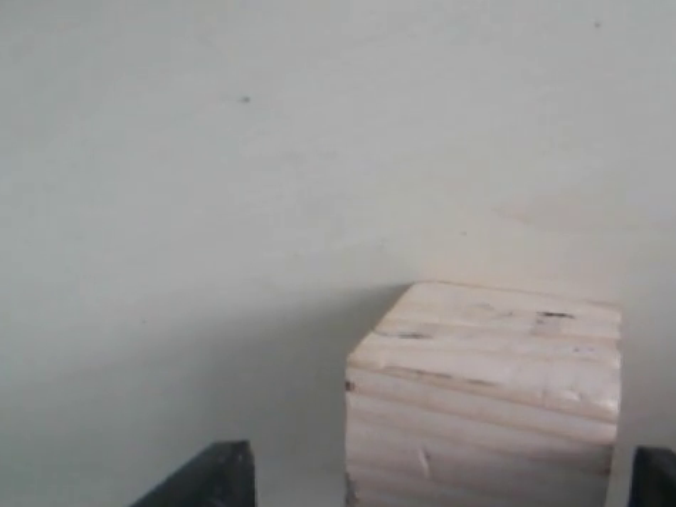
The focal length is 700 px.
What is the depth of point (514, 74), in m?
0.154
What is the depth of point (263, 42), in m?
0.166
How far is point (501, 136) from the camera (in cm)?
15.9
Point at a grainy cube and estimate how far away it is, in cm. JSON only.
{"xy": [480, 450], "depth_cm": 13.1}
